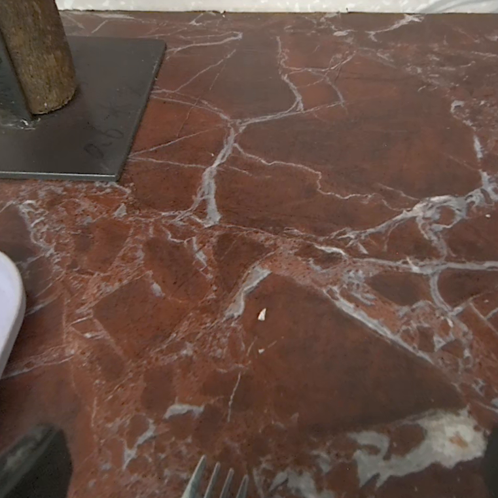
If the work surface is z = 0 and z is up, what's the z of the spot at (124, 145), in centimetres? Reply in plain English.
Its height is 0.0 centimeters.

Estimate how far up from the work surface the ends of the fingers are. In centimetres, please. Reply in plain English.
The drop is 7.6 centimeters.

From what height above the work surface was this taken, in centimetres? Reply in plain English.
It's 17.9 centimeters up.

